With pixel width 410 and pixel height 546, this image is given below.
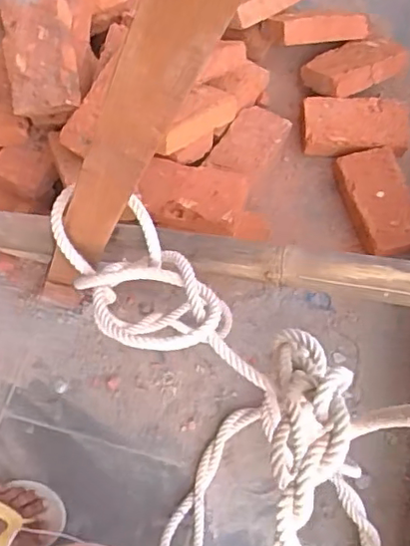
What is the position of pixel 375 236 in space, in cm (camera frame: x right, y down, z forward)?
(28.2, -6.1, 99.2)

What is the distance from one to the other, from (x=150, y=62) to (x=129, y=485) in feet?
2.22

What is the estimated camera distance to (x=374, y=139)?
1.04 m

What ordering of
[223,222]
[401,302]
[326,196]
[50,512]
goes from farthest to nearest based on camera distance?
[326,196]
[223,222]
[50,512]
[401,302]

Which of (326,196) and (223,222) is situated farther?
(326,196)

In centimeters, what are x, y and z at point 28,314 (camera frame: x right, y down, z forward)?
(-29.8, 6.9, 103.2)

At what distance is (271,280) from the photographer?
32.08 inches

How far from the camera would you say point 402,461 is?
0.88m

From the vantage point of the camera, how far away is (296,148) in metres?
1.11

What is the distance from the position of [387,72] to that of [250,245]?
509 millimetres

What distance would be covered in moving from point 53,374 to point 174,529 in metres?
0.30

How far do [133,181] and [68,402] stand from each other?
1.664 feet

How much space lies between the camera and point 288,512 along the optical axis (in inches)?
19.01

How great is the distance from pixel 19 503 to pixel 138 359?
26.1cm

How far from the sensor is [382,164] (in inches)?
40.28

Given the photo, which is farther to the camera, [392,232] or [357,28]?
[357,28]

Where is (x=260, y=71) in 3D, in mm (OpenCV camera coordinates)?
(107, -385, 1125)

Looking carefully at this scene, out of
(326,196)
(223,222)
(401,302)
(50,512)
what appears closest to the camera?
(401,302)

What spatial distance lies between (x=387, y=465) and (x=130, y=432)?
1.250 feet

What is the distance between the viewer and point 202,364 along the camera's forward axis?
970 millimetres

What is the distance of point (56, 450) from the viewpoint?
0.94 m

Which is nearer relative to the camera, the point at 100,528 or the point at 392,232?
the point at 100,528

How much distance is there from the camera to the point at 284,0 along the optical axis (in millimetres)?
1096
